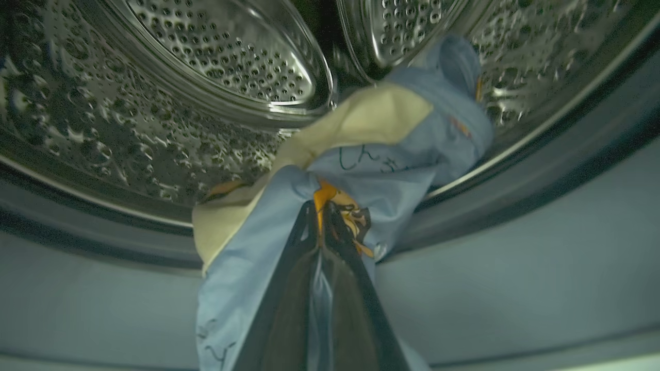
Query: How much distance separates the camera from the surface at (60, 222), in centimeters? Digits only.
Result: 13.2
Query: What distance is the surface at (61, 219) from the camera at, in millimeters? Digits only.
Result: 133
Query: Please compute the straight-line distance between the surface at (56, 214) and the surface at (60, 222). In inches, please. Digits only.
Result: 0.2
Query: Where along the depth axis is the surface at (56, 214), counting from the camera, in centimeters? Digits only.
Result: 13.2
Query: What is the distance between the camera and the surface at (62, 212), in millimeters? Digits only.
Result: 134
